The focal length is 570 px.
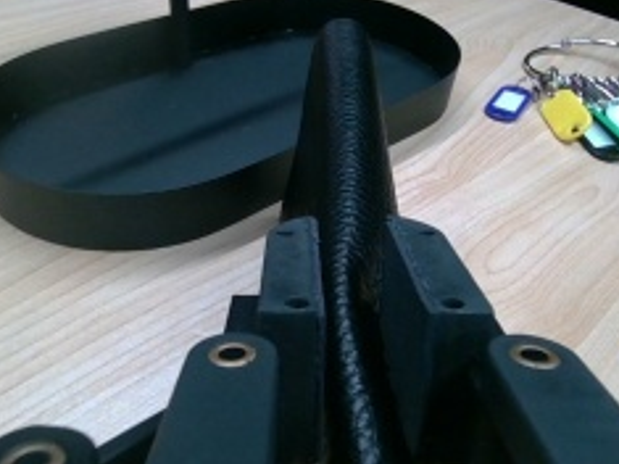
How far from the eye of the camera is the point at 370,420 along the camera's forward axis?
8.5 centimetres

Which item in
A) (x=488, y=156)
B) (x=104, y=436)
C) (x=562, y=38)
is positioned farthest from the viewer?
(x=562, y=38)

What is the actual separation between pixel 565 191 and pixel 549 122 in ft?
0.22

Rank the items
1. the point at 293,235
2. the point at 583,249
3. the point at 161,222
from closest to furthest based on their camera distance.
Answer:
the point at 293,235 → the point at 161,222 → the point at 583,249

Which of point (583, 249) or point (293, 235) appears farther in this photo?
point (583, 249)

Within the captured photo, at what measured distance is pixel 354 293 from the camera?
0.10m

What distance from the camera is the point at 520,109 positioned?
1.192ft

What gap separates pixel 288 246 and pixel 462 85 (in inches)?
13.07

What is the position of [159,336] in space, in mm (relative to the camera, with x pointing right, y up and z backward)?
(-55, -38, -208)

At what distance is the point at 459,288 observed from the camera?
0.08m

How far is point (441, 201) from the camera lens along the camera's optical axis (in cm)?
28.7

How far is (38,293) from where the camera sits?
0.708 ft

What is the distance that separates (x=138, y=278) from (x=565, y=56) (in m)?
0.38

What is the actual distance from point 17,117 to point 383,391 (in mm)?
285

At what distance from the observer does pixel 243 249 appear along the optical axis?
0.25 meters

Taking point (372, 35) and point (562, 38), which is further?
point (562, 38)

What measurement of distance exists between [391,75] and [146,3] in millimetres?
215

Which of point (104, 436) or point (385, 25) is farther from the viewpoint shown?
point (385, 25)

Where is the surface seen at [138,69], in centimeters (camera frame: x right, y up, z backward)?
(-10.7, 10.1, -35.2)

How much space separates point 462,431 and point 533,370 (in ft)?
0.05

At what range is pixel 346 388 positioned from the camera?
0.09m

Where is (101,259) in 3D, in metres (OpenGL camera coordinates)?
(-0.086, -0.011, -0.234)

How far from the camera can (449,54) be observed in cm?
36.8
